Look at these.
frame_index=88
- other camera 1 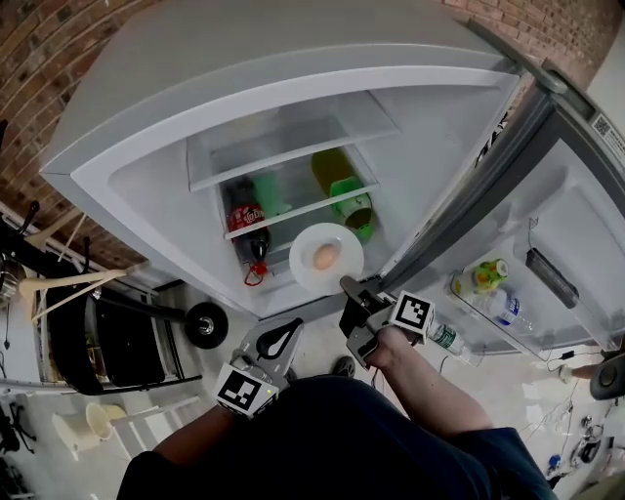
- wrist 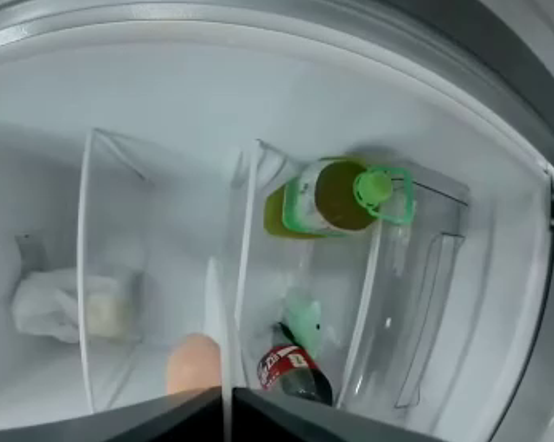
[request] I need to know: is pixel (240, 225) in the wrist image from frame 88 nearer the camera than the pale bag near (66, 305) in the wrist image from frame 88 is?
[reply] No.
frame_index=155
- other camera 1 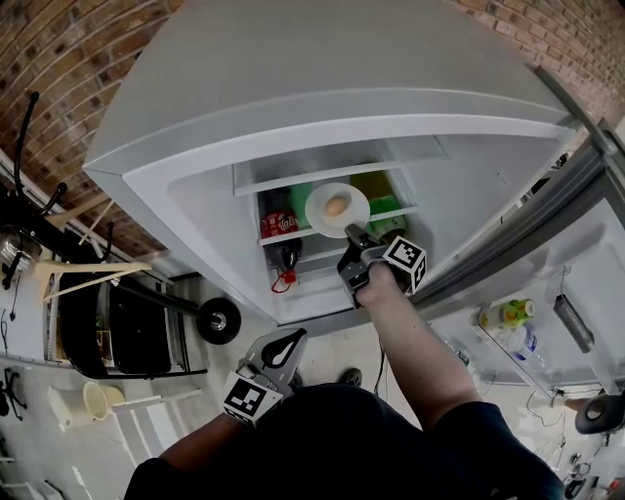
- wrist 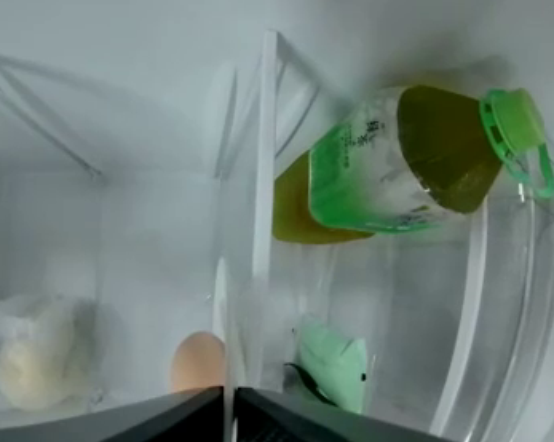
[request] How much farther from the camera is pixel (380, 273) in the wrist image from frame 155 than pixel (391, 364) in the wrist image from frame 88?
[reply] 13.1 cm.
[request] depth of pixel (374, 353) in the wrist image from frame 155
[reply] 41.2 cm.
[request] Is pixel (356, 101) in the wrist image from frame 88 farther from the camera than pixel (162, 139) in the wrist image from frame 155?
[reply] No.
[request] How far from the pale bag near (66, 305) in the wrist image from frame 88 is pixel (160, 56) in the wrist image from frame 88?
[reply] 40.5 cm.
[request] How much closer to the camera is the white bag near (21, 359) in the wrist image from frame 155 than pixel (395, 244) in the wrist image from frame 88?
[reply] 16.5 cm.
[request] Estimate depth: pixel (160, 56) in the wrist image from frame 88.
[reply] 14.7 cm.
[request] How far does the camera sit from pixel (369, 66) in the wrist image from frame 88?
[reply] 15.1 cm.
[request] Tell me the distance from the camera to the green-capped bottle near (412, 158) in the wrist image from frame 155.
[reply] 13.2 cm.
